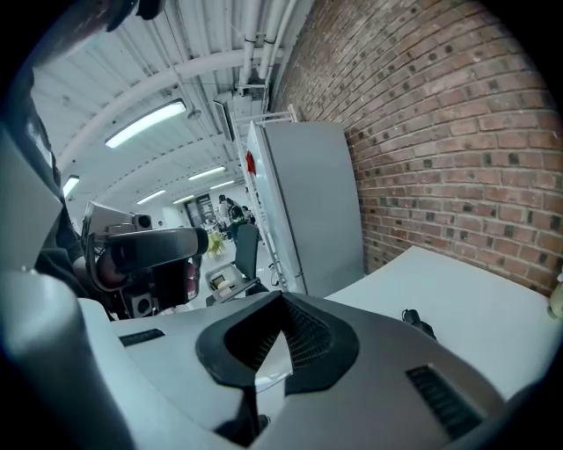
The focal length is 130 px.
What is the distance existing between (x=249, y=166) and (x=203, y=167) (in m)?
3.762

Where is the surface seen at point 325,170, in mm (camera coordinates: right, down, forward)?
(247, -310, 681)

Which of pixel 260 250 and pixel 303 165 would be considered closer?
pixel 303 165

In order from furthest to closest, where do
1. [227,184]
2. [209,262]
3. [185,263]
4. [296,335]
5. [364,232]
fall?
1. [227,184]
2. [209,262]
3. [364,232]
4. [185,263]
5. [296,335]

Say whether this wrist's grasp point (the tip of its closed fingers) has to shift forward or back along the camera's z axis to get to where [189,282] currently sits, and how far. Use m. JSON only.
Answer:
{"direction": "forward", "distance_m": 0.025}

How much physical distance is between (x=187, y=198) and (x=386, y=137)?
4837mm

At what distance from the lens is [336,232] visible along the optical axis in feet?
2.514

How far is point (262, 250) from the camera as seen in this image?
121.72 inches

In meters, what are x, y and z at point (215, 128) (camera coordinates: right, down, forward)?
(-1.341, -2.005, 2.209)

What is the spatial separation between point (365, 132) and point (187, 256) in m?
0.950

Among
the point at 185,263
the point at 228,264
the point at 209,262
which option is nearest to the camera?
the point at 185,263

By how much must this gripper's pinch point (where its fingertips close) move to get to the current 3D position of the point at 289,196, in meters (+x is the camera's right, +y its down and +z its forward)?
(0.055, -0.201, 0.547)

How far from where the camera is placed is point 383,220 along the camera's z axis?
2.276 feet

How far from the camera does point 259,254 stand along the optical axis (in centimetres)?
295.2

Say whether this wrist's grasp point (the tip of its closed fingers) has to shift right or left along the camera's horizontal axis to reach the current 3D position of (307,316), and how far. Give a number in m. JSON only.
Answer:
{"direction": "right", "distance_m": 0.024}

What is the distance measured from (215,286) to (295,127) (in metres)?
1.277

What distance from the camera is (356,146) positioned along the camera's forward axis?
0.704 meters

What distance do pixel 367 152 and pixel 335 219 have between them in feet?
1.491

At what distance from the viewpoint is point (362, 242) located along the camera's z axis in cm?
93.7

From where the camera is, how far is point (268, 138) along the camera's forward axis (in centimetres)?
57.6

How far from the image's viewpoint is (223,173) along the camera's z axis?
3865 mm

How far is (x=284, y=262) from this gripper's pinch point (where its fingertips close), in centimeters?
82.7

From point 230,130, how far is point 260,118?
1570mm

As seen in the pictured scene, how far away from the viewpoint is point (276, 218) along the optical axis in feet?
2.263

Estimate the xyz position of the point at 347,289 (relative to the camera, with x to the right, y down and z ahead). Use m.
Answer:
(0.259, 0.244, 0.448)

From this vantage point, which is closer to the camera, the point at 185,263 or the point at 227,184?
the point at 185,263

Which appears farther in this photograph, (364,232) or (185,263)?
(364,232)
